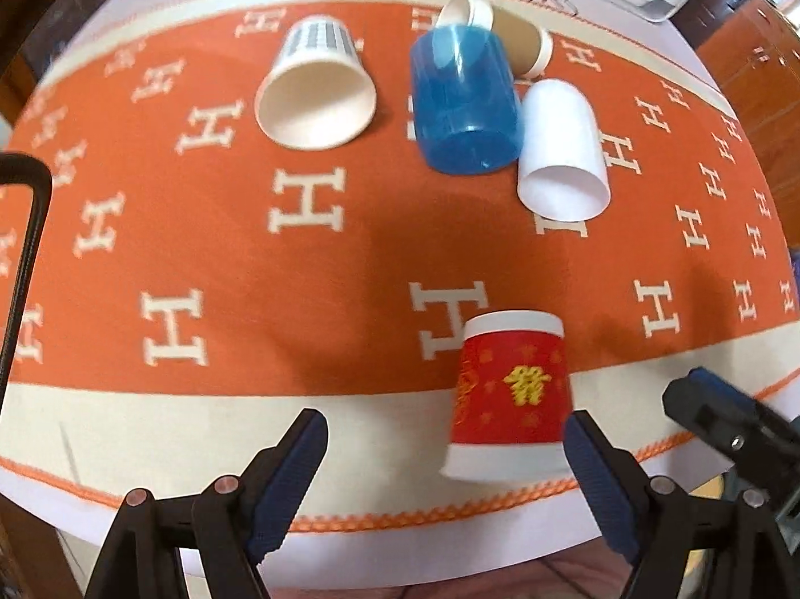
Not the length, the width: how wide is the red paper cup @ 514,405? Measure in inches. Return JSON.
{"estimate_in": 2.1}

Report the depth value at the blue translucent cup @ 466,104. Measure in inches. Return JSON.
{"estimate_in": 7.1}

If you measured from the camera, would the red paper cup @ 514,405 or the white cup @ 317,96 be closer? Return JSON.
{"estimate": "red paper cup"}

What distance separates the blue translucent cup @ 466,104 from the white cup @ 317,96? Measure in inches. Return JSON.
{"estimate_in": 3.6}

